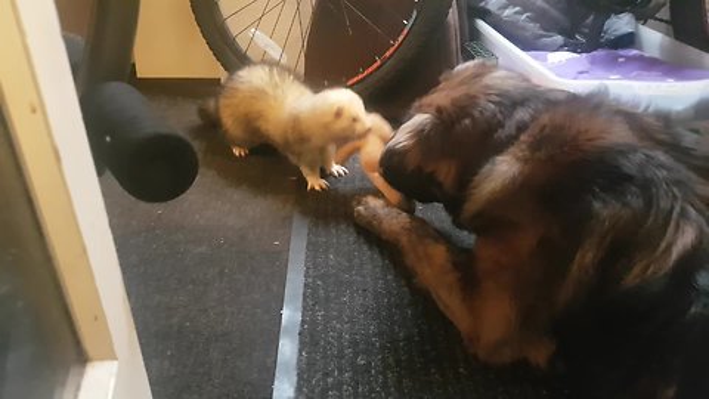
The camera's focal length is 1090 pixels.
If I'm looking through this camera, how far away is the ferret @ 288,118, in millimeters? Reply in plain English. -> From the viewpoint of this photo, the ferret @ 288,118 is 1929 millimeters away.
